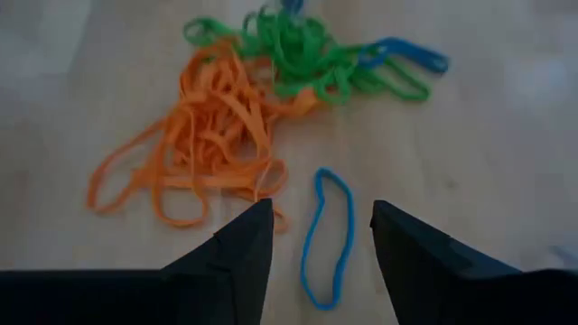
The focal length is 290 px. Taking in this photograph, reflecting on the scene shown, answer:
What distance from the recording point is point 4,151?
0.673ft

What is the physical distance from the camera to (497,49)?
22.9 cm

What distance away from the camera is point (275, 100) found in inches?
7.69

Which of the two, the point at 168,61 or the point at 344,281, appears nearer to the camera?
the point at 344,281

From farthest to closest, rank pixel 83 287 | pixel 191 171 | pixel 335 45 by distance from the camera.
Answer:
pixel 335 45 > pixel 191 171 > pixel 83 287

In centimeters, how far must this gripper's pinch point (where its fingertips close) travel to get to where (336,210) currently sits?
7.0

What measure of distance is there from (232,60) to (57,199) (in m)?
0.147

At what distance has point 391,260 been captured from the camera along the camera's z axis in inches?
3.38

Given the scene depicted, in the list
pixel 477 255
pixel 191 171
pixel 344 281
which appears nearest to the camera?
pixel 477 255

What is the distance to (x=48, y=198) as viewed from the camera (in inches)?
7.38

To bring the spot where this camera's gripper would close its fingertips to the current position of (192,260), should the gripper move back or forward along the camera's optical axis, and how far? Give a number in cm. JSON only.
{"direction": "back", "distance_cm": 4.5}

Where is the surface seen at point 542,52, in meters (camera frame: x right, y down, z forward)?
(0.195, -0.087, 0.226)

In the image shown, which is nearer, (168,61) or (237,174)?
(237,174)

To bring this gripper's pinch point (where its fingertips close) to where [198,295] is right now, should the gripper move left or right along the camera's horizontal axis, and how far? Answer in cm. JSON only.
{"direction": "left", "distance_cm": 2.5}

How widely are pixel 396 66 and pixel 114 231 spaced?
224 millimetres

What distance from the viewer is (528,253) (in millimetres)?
161

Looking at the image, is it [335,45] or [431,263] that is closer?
[431,263]

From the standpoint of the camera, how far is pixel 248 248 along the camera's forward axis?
72 millimetres

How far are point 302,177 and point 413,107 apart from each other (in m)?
0.095

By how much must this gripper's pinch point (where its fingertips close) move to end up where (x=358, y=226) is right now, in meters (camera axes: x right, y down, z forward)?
(0.028, 0.018, 0.062)

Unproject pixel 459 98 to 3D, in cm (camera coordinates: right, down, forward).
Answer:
(12.0, -4.7, 20.9)

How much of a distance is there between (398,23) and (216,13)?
15.9 cm

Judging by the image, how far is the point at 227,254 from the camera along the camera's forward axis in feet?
0.220

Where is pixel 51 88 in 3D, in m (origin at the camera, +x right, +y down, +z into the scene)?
(-0.191, -0.060, 0.229)

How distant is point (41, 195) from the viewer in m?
0.189

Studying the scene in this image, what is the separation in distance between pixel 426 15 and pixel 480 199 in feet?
0.542

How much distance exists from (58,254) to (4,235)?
4.0cm
